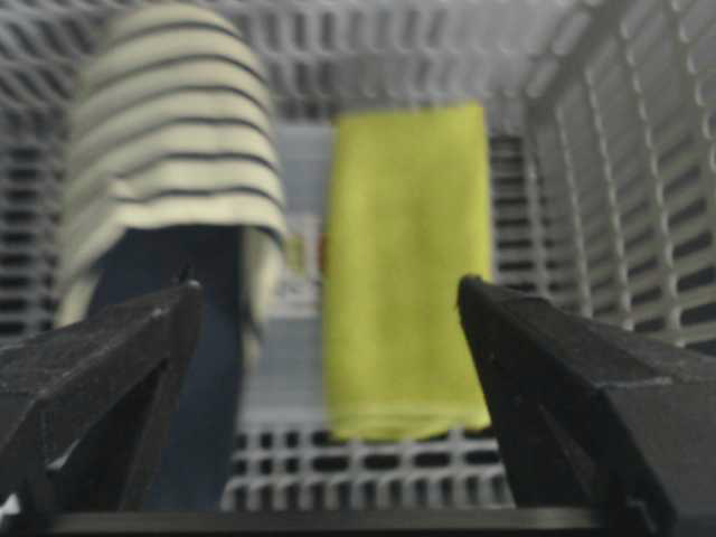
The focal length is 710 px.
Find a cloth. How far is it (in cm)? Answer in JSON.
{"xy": [408, 256], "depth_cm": 32.4}
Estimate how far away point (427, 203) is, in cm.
33.0
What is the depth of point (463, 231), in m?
0.32
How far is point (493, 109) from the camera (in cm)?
44.8
